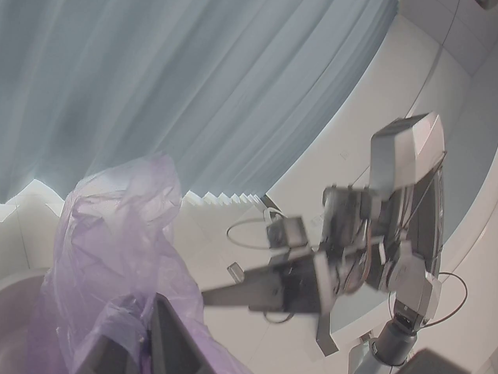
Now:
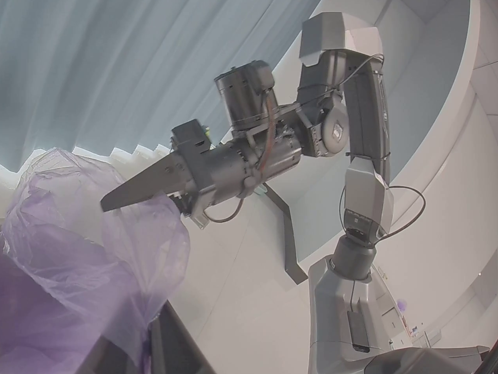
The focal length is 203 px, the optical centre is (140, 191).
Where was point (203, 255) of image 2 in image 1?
[239, 316]
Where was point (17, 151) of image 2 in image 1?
[74, 182]
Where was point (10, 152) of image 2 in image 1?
[66, 182]
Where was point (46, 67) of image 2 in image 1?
[120, 108]
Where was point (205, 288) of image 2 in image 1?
[236, 353]
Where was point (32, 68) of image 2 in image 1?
[106, 106]
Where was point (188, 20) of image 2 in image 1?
[259, 77]
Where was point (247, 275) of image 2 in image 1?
[279, 343]
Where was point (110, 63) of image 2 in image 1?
[180, 111]
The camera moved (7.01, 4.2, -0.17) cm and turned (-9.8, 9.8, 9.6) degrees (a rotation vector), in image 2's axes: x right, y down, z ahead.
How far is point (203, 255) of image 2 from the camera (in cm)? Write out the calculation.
Same point in image 1: (239, 316)
Lens distortion: too large to triangulate
Depth by eye ≈ 85.2 cm
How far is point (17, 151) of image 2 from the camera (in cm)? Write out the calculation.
Same point in image 1: (74, 182)
Lens distortion: too large to triangulate
Depth by eye ≈ 64.5 cm
